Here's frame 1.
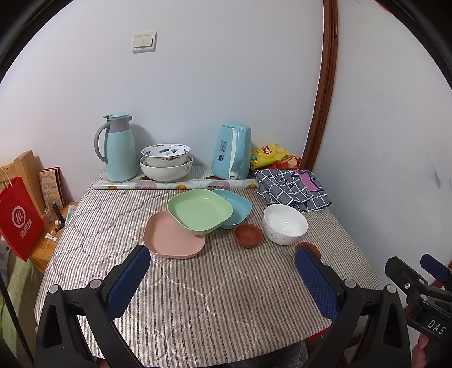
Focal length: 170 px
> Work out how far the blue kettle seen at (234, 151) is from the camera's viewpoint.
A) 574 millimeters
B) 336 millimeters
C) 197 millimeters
A)
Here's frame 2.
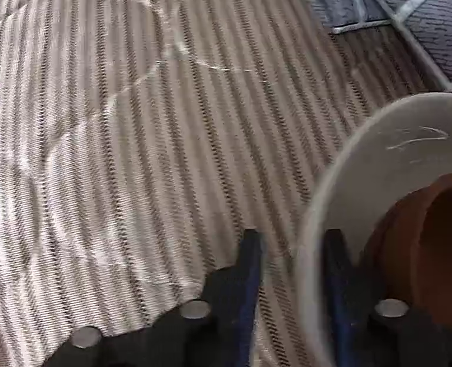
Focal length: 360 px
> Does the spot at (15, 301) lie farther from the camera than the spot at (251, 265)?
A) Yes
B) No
A)
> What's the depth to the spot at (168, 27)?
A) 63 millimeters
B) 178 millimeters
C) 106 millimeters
B)
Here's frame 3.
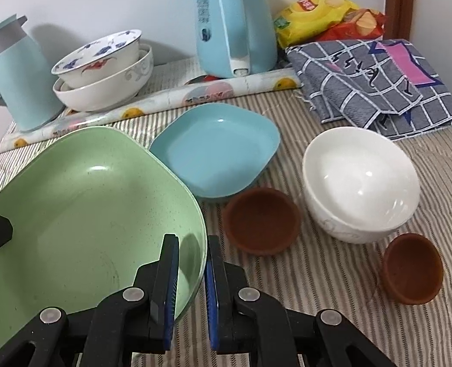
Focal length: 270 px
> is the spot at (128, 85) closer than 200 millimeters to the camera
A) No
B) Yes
A)
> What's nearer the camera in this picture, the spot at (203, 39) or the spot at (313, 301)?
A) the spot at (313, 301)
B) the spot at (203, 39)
A)
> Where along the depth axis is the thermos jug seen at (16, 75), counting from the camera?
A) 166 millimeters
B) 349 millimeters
B)
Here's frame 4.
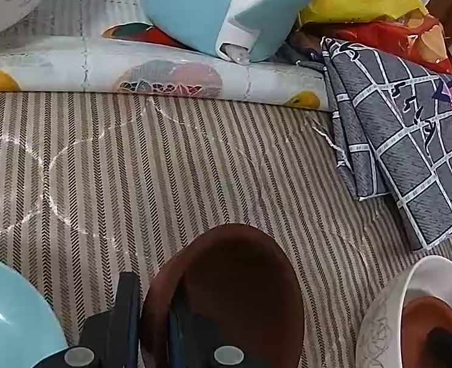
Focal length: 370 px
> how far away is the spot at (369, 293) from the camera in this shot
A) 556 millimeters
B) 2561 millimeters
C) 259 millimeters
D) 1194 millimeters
C)
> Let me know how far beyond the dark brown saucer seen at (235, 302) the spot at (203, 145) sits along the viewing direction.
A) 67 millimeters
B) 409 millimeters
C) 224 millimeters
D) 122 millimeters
D)
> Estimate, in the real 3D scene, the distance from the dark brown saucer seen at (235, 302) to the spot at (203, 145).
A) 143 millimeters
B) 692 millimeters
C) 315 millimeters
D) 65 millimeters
A)
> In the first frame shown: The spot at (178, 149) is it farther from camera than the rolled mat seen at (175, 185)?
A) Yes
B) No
A)
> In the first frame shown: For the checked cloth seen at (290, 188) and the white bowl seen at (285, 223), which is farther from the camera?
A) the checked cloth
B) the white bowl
A)
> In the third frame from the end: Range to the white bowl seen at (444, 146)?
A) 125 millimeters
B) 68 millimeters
A)
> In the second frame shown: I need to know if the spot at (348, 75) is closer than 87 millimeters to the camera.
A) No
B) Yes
A)
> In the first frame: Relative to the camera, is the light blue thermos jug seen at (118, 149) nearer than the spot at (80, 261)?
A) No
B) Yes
A)
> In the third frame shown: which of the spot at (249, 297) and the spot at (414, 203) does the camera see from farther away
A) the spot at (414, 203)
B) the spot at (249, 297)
A)
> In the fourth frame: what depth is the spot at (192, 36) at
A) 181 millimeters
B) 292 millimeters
B)
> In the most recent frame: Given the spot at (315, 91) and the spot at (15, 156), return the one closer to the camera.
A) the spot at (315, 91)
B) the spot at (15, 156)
B)
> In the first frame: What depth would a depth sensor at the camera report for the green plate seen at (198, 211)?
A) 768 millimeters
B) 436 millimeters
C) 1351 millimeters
B)
